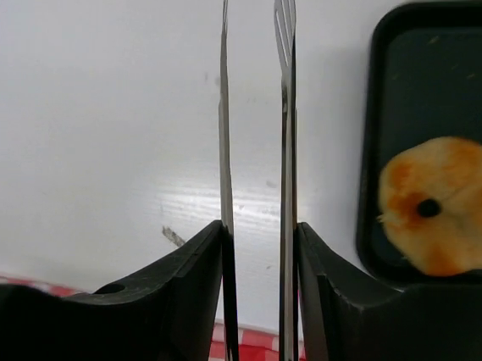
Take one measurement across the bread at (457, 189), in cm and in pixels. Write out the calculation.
True span ≈ 10.7 cm
Endpoints: (457, 136), (457, 274)
Span in pixels = 274 - 136 = 138 px
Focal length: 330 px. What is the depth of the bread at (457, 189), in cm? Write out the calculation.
Distance = focal length * true span / span in pixels = 330 * 10.7 / 138 = 25.6 cm
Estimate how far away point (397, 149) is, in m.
0.29
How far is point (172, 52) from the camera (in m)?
0.34
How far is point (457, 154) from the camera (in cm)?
24.8
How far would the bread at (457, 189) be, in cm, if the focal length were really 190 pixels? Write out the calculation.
Distance = focal length * true span / span in pixels = 190 * 10.7 / 138 = 14.7 cm
